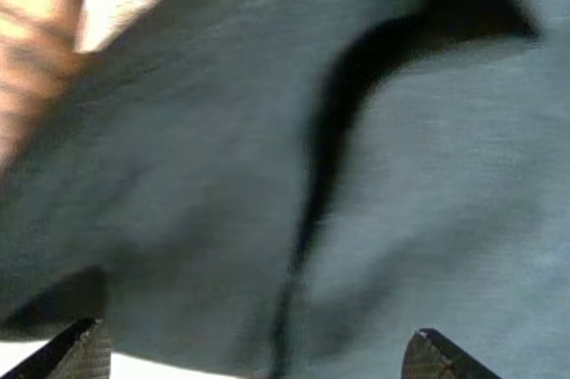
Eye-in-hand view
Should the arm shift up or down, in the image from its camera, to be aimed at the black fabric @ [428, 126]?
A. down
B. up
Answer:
B
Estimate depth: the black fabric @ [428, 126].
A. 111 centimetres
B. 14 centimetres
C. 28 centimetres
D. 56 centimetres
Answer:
B
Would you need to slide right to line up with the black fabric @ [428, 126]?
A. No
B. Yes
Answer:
B
